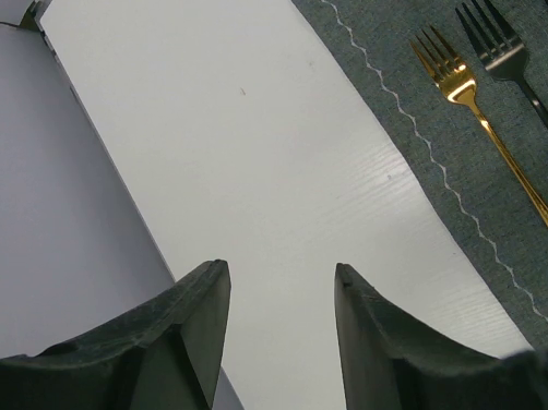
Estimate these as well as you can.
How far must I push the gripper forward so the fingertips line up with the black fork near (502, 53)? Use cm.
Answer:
19.0
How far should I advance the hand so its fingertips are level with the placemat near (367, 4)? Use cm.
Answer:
25.5
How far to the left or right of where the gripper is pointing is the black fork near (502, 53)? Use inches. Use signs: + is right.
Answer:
5.7
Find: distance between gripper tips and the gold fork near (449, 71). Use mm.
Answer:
233
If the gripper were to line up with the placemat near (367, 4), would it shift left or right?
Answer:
right
